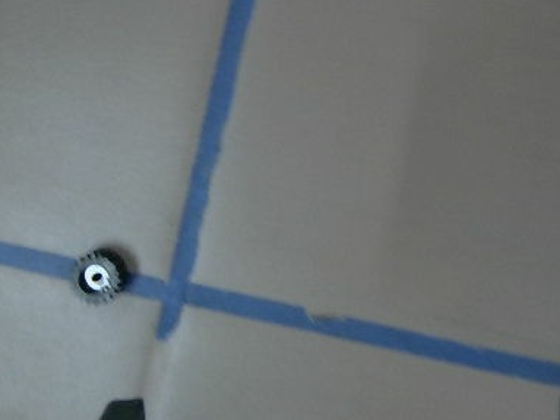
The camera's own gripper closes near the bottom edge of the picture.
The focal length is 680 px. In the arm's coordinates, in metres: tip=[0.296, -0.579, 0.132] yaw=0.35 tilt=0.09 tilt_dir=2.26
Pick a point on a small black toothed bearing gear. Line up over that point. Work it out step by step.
Small black toothed bearing gear: at (101, 274)
Spot straight below the gripper: (337, 295)
Gap right in the picture ≈ -0.098 m
Gap up in the picture ≈ 0.010 m
Picture right, in the arm's axes = (cos(yaw), sin(yaw)) = (cos(0.35), sin(0.35)) = (0.939, 0.343)
Picture up, in the arm's axes = (-sin(yaw), cos(yaw)) = (-0.343, 0.939)
Move = gap right × picture right + gap up × picture up = -0.098 × (0.939, 0.343) + 0.010 × (-0.343, 0.939) = (-0.095, -0.024) m
Target = tip + move = (0.296, -0.579) + (-0.095, -0.024) = (0.201, -0.603) m
Distance to move = √((-0.095)² + (-0.024)²) = 0.098 m
Already lined up (within 0.02 m)? 0.098 ≥ 0.02, so no
